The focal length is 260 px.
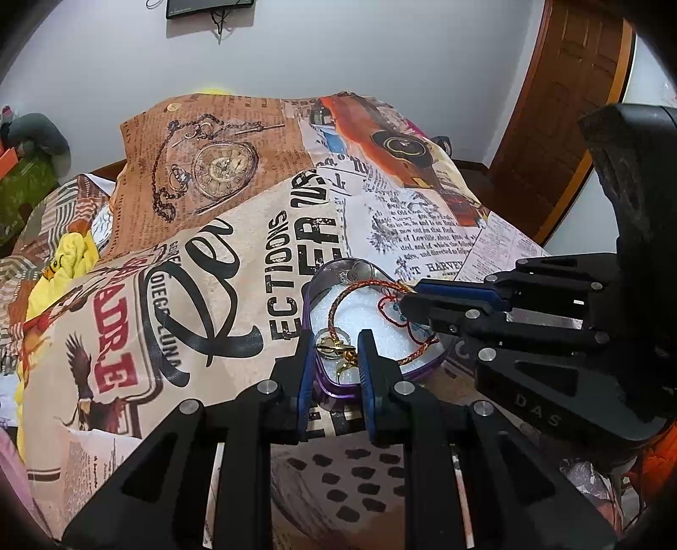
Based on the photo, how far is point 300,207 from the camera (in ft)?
0.861

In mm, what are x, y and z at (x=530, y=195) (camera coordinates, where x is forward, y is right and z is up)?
(1492, 1432, 580)

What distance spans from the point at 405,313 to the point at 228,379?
122mm

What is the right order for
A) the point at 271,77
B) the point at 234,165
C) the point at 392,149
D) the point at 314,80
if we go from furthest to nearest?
the point at 314,80 > the point at 271,77 > the point at 392,149 > the point at 234,165

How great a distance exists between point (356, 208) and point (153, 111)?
50.6cm

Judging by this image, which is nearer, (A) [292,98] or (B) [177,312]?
(B) [177,312]

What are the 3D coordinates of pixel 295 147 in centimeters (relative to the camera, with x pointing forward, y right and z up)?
(42.5, -7.8, 22.6)

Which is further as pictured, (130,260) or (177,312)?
(130,260)

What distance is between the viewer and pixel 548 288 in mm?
99

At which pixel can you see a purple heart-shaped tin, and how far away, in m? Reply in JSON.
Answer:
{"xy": [314, 291], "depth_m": 0.169}

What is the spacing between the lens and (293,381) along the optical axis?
0.082m

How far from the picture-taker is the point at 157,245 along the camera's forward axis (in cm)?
33.6

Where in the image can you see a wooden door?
(562, 105)

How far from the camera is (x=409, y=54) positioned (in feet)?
3.450

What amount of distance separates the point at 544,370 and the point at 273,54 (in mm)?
1420

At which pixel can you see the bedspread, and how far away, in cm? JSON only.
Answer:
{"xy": [203, 262], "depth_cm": 21.4}

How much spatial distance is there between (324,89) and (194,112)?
1006mm

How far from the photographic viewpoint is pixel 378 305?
17.6cm

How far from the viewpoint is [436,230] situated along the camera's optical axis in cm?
27.3

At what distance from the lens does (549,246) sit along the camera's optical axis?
97.8 cm
